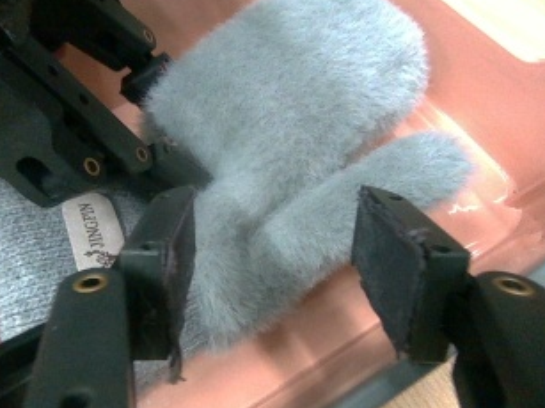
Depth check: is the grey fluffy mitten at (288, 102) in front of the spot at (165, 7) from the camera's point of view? Yep
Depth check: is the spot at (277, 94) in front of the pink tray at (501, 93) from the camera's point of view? Yep
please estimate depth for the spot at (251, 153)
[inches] Roughly 5.9 in.
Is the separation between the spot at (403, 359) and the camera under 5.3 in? Yep
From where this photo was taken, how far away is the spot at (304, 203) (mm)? 145 mm.
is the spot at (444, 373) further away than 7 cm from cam Yep
